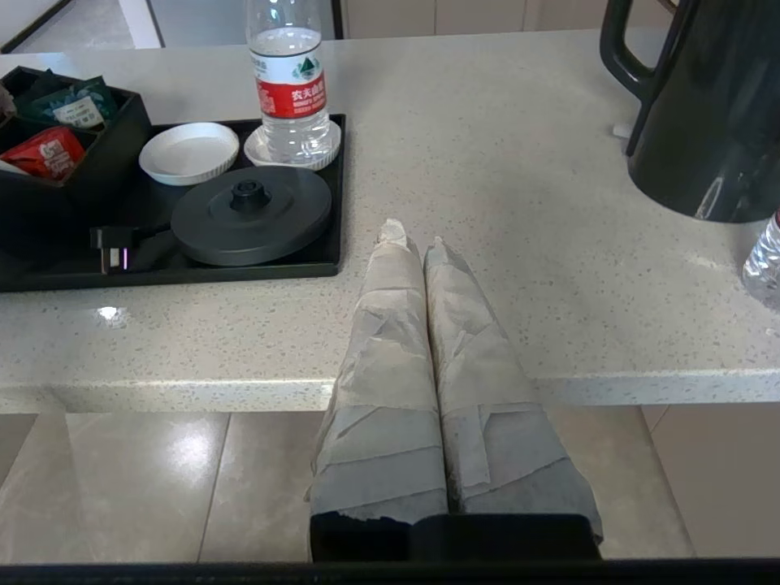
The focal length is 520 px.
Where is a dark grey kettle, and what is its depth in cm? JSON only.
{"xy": [731, 106], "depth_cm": 37.5}
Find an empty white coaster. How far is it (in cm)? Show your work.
Location: (189, 152)
Opposite edges: (142, 169), (238, 138)
Size in the image = √((238 − 142)² + (169 − 138)²) = 101 px
True size ≈ 9.5 cm
Distance from the camera = focal length × true size / size in the image = 520 × 9.5 / 101 = 48.9 cm
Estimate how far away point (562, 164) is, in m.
0.494
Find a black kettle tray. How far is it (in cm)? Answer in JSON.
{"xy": [57, 277], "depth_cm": 38.7}
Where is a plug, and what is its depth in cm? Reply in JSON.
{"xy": [114, 242], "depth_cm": 40.1}
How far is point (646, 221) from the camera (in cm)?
43.5
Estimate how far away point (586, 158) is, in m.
0.499
